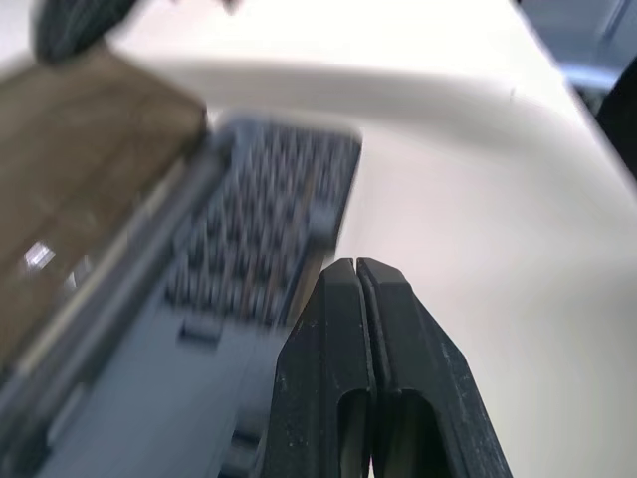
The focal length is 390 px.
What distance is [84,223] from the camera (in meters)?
0.172

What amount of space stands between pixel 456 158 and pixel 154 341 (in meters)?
0.185

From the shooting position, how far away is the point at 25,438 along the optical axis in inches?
4.63

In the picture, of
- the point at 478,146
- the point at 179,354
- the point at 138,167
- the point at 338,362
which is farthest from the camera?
the point at 478,146

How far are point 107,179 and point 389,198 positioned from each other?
0.138 m

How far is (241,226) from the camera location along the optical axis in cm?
17.0

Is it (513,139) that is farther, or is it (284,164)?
(513,139)

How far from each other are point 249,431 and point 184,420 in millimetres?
20

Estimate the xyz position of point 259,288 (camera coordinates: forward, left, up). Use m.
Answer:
(0.151, 0.023, -0.018)

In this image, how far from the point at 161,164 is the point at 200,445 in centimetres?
13.8

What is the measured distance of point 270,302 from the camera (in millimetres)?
147

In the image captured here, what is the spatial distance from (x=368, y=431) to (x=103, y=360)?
110mm

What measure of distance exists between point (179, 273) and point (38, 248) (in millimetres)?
63

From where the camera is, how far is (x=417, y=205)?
0.200 m

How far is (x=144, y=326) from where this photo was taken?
141 millimetres

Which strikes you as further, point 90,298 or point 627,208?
point 627,208

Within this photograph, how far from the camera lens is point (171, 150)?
8.03 inches

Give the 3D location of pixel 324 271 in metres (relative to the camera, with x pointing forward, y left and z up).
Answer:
(0.083, -0.001, -0.007)

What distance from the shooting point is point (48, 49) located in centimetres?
17.8

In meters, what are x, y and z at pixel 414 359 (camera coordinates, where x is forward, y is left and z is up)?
(0.061, -0.015, -0.019)

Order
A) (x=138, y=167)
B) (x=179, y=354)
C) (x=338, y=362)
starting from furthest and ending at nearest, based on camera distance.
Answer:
1. (x=138, y=167)
2. (x=179, y=354)
3. (x=338, y=362)

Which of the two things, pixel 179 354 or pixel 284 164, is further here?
pixel 284 164

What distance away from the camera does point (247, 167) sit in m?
0.194
